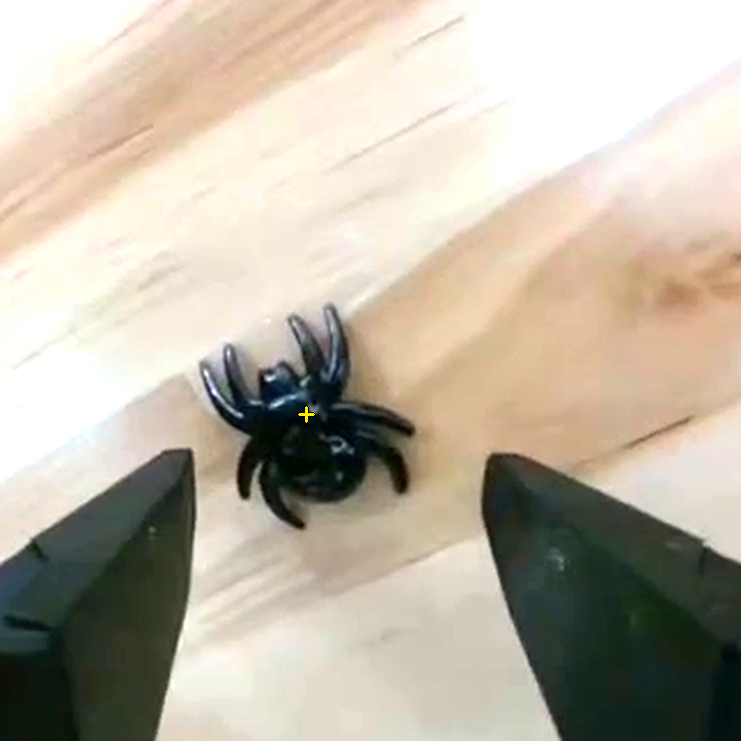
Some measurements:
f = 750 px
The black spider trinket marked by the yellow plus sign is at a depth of 10.5 cm.
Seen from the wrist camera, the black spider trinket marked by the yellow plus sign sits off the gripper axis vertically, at 1.1 cm up.
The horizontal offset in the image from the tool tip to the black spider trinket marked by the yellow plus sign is 0.6 cm to the left.
